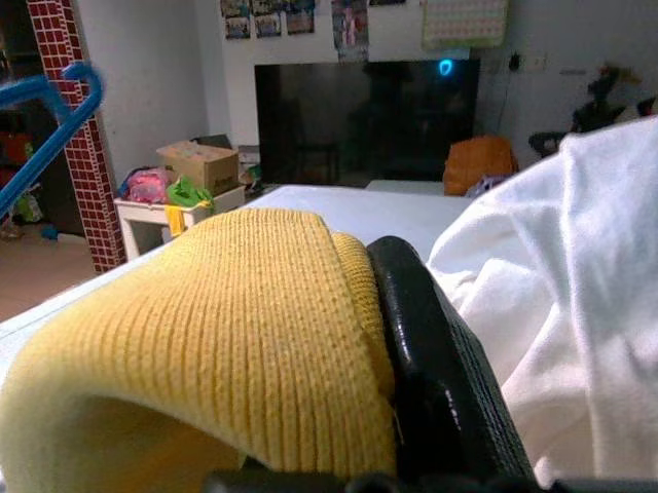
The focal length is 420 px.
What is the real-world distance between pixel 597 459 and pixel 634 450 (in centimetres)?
1.1

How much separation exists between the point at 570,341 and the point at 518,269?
0.097ft

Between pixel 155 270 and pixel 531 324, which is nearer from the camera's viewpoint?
pixel 155 270

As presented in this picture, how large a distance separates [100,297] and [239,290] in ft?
0.083

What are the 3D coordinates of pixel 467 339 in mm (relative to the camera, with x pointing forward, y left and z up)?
(67, -23, -16)

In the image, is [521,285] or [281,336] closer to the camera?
[281,336]

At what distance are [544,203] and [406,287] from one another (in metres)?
0.121

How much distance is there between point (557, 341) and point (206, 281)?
130 mm

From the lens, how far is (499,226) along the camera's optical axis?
175mm

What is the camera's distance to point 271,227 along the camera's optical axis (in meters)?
0.077

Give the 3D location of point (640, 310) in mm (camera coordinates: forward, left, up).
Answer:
(132, -99, -22)

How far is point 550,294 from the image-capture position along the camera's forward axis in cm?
14.6

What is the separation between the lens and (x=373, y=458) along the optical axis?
0.188 feet

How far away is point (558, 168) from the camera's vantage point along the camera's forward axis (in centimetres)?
16.8

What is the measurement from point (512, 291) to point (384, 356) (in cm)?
10.7

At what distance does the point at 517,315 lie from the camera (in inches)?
5.94

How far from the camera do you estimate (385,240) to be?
0.307 feet

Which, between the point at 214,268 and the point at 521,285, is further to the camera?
the point at 521,285

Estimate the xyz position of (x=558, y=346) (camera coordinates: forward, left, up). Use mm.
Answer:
(143, -80, -36)

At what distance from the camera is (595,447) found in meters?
0.128

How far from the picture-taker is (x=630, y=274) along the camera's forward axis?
0.136m
